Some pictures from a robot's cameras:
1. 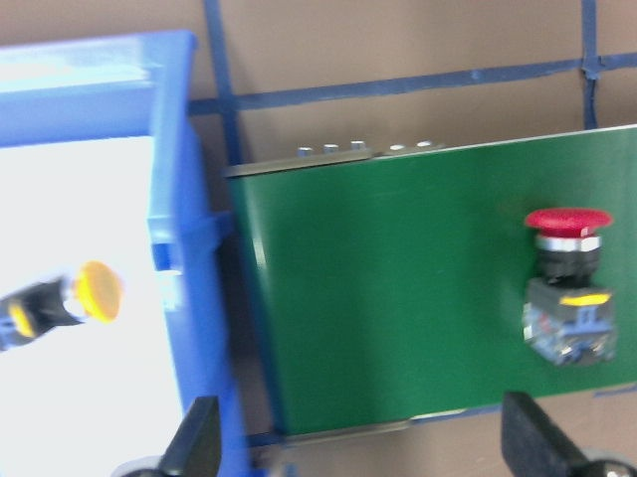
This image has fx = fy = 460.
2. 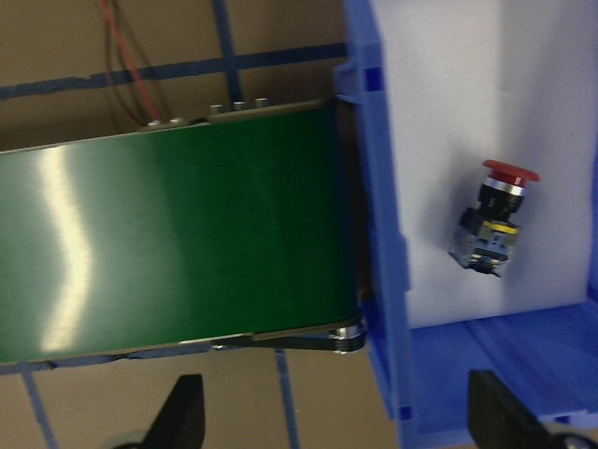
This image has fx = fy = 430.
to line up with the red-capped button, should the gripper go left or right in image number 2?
Right
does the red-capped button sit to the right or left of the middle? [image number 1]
Right
